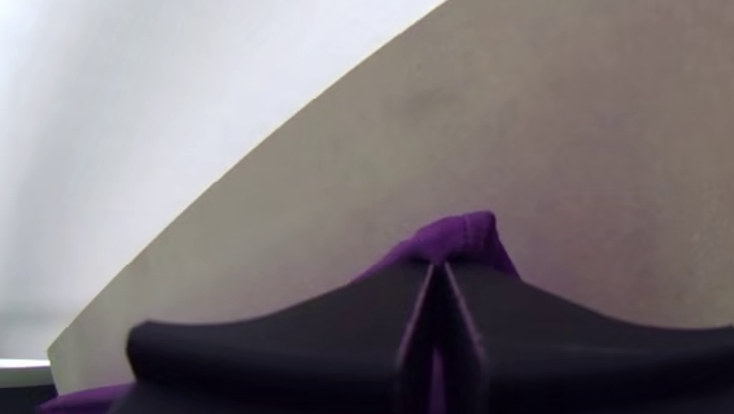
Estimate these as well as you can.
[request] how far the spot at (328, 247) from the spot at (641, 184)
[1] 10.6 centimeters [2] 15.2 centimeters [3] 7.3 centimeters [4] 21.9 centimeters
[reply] [2] 15.2 centimeters
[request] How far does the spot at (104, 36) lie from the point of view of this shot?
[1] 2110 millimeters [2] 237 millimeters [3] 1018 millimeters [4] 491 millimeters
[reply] [2] 237 millimeters
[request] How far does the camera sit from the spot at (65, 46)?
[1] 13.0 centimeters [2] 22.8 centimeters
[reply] [2] 22.8 centimeters
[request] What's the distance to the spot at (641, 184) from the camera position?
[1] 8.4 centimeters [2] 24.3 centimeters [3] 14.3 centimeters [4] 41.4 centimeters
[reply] [3] 14.3 centimeters
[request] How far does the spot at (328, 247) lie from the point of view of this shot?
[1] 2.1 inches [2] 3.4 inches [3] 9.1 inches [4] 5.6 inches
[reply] [3] 9.1 inches
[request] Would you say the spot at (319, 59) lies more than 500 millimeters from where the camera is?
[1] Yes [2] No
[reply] [2] No
